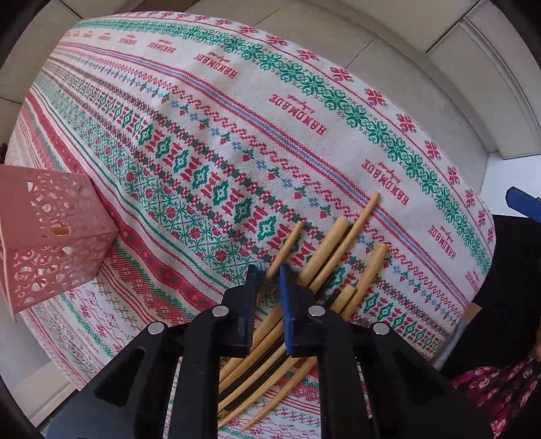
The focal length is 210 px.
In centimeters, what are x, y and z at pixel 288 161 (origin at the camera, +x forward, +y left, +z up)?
(11.8, -1.1, 3.5)

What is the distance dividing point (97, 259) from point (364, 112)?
220 millimetres

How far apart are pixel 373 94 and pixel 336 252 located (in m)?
0.111

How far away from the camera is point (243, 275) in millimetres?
125

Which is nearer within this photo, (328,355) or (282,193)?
(328,355)

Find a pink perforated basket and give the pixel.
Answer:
(47, 236)

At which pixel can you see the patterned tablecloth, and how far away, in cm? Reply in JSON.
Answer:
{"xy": [236, 101], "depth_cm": 11.5}

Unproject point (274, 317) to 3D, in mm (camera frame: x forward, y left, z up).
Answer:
(124, -3, -62)

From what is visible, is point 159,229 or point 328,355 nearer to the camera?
point 328,355

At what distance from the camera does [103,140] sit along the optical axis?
0.122 m

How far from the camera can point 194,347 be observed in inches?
2.25

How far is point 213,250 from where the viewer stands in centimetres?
12.3

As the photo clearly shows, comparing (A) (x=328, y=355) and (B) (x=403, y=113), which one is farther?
(B) (x=403, y=113)

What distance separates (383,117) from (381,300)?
124 millimetres

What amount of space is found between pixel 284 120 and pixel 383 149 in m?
0.065

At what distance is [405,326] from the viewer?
12.2cm

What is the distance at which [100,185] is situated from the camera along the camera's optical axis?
0.125 meters

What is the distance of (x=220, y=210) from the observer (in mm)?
122

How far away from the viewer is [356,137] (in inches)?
4.48
